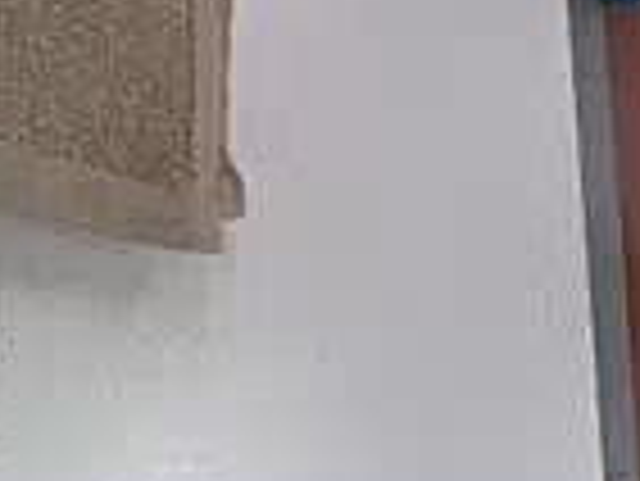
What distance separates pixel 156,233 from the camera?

about 26.4 centimeters

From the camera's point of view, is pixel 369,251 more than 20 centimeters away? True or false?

true

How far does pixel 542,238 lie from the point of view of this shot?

about 40.6 centimeters

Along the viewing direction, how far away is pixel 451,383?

about 35.3 centimeters

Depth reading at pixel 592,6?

about 214.9 centimeters

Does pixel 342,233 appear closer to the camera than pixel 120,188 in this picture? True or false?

false

